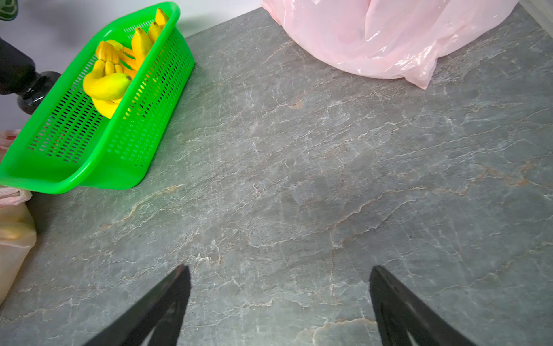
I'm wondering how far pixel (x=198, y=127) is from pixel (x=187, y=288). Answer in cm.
30.3 cm

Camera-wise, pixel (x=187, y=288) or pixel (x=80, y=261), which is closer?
pixel (x=187, y=288)

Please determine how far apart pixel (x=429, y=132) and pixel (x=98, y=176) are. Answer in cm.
44.1 cm

